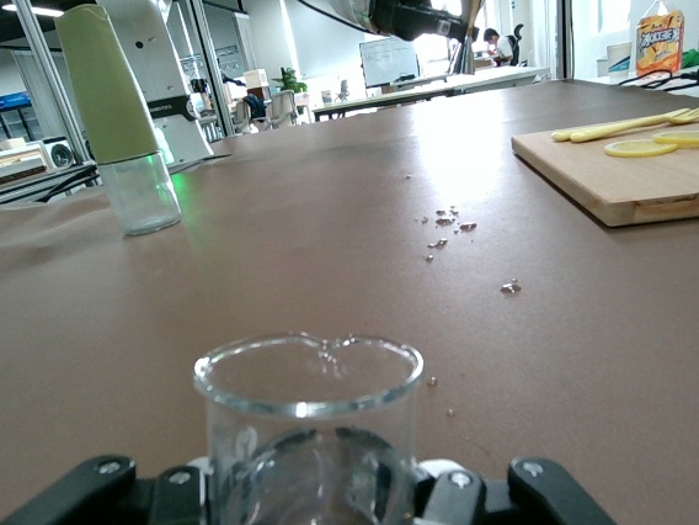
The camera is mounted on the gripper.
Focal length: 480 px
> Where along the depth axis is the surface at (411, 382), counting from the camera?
129 millimetres or so.
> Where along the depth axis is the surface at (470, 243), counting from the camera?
337 millimetres or so.
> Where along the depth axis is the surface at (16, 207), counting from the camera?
893 millimetres or so.
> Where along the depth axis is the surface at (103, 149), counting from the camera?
518 millimetres or so.
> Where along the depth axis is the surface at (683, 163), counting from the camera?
358 millimetres or so.
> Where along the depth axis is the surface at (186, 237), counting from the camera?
501 millimetres or so.
